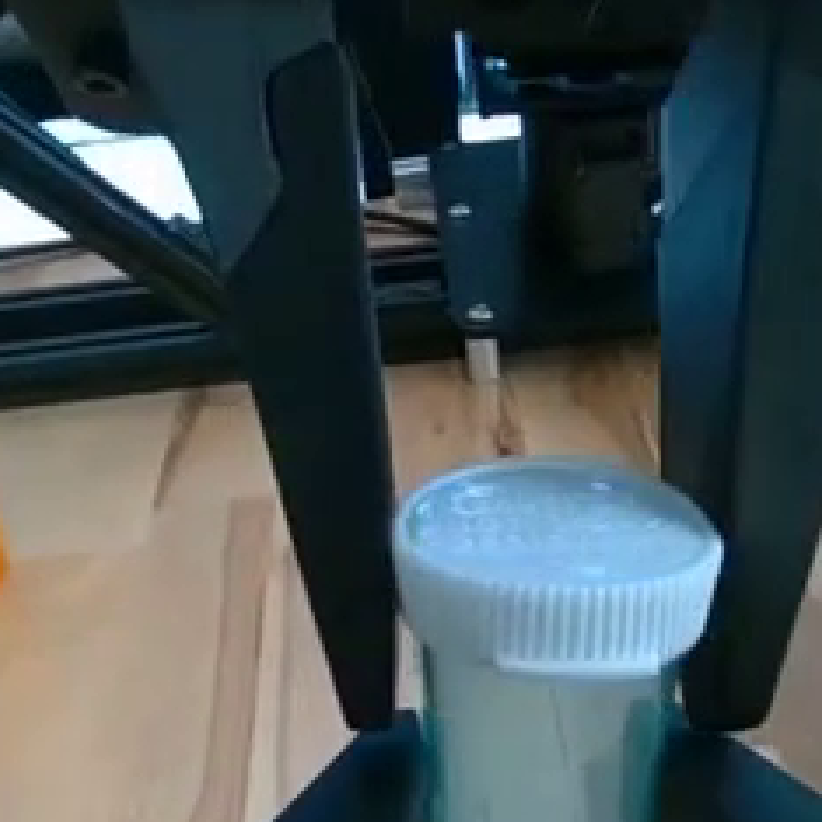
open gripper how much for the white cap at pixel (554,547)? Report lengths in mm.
25 millimetres.
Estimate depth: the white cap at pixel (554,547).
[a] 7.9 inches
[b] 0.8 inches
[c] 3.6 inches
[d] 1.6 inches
[c] 3.6 inches
